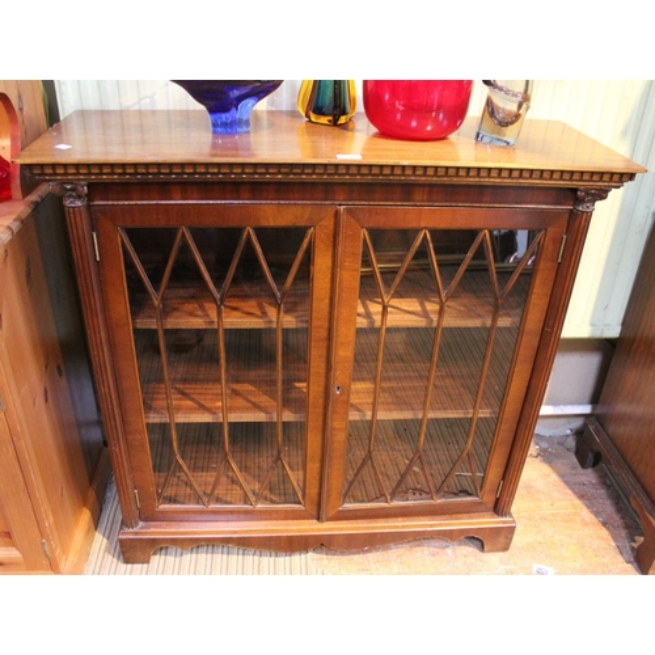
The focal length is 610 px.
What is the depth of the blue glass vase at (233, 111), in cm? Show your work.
Endpoints: (172, 82), (282, 82)
Actual span ≈ 17.6 cm
Span in pixels = 282 − 172 = 110 px
Distance from the camera = focal length × actual span ÷ span in pixels = 610 × 17.6 ÷ 110 = 97.6 cm
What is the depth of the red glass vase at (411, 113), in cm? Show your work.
Endpoints: (363, 107), (468, 107)
Actual span ≈ 16.7 cm
Span in pixels = 468 − 363 = 105 px
Distance from the camera = focal length × actual span ÷ span in pixels = 610 × 16.7 ÷ 105 = 97.0 cm
